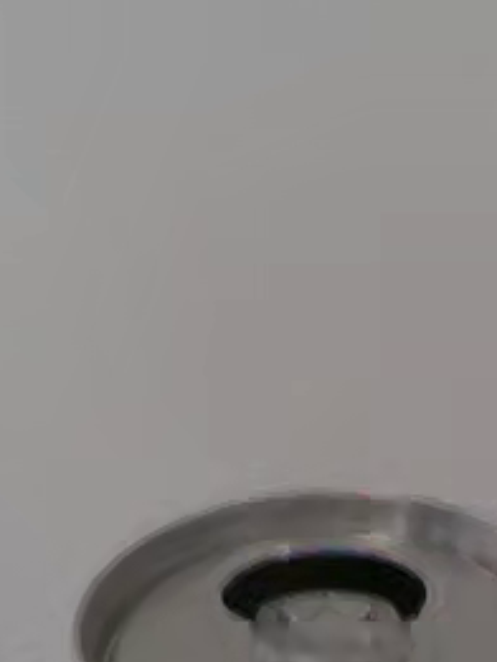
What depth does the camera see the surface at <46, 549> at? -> 31.2 cm
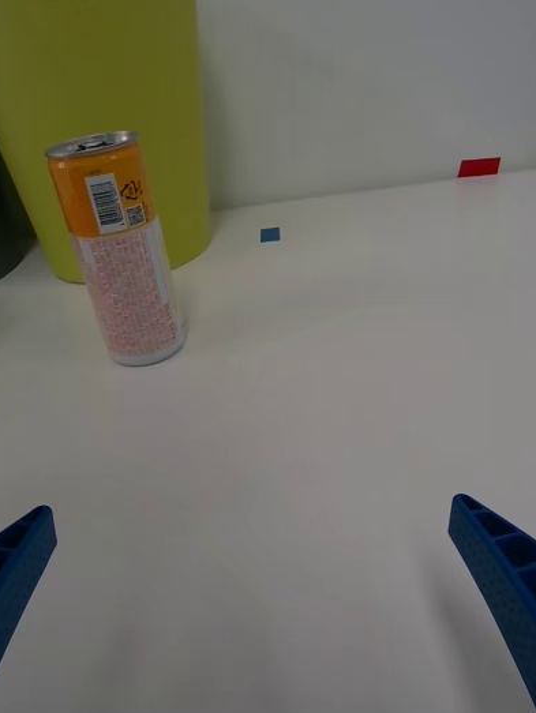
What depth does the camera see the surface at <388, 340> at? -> 33.5 cm
